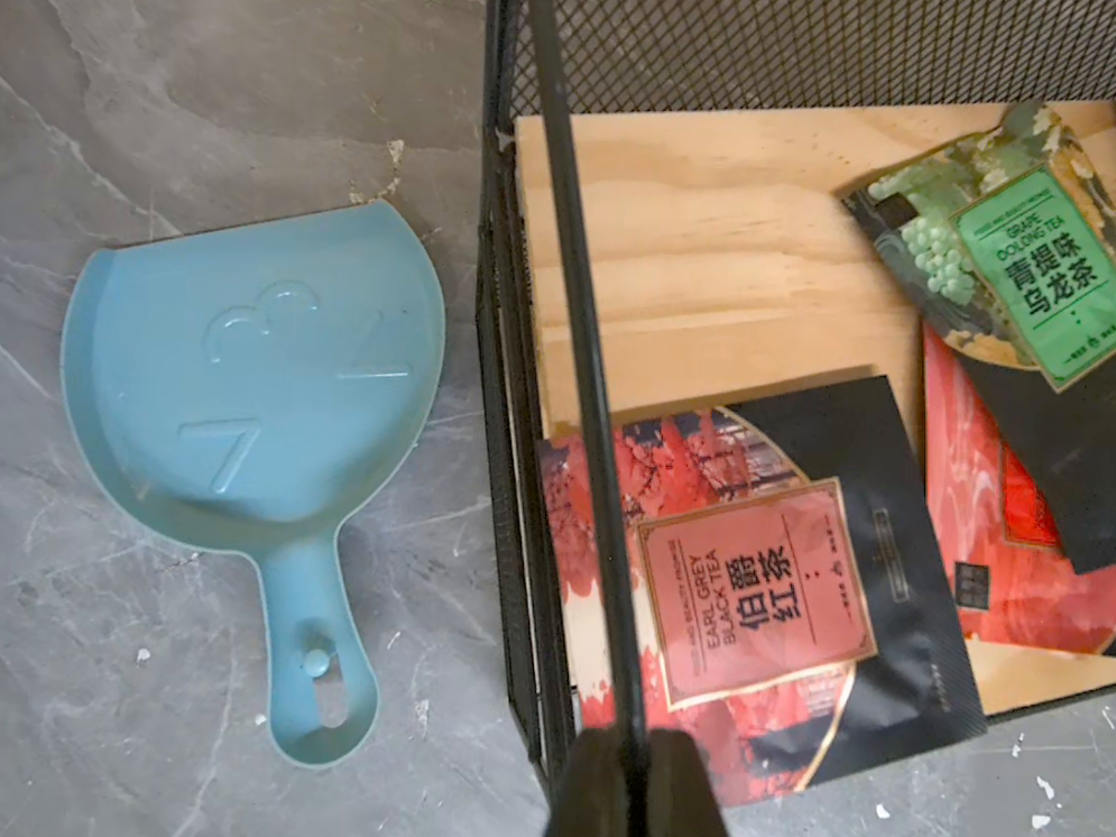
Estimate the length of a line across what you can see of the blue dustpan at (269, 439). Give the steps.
Physical size ≈ 20.6 cm
Edges: (232, 229), (326, 763)
Size in the image = √((326 − 232)² + (763 − 229)²) = 542 px
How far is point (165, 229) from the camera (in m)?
0.323
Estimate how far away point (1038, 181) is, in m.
0.197
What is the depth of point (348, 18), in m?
0.361
